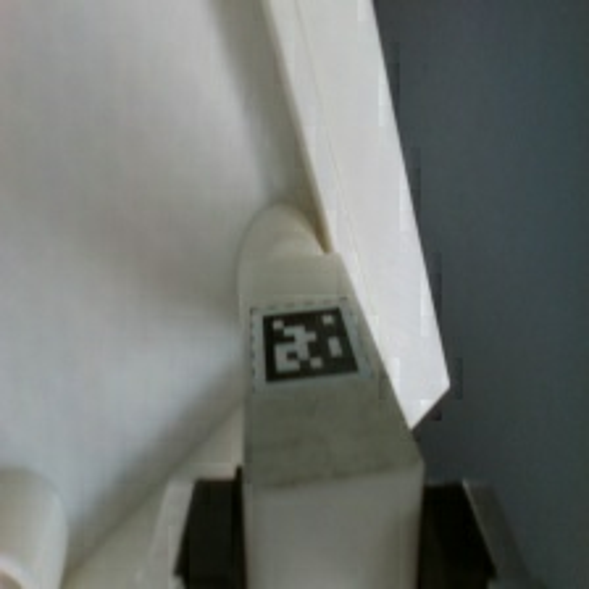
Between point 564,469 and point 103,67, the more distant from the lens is point 564,469.
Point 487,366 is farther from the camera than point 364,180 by 2.5 inches.
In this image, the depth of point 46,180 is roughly 5.5 inches.
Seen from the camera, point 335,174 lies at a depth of 5.2 inches.
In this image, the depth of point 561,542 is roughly 9.4 inches.
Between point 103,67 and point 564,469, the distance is 9.7 inches.
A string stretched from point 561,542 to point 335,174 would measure 7.9 inches.
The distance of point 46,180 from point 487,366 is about 7.5 inches.
